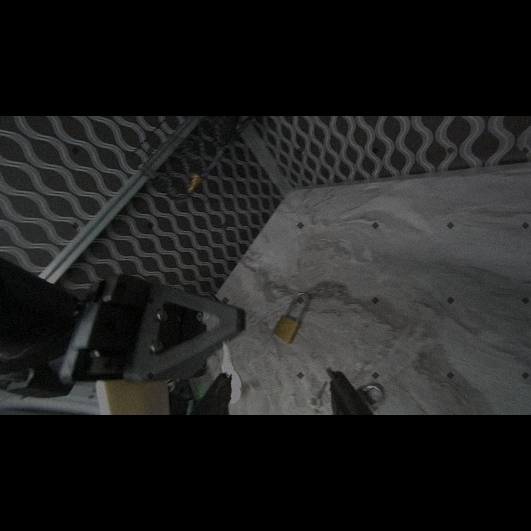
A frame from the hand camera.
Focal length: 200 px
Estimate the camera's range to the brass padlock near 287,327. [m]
~0.457 metres
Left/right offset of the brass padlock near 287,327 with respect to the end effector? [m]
Right 0.022 metres
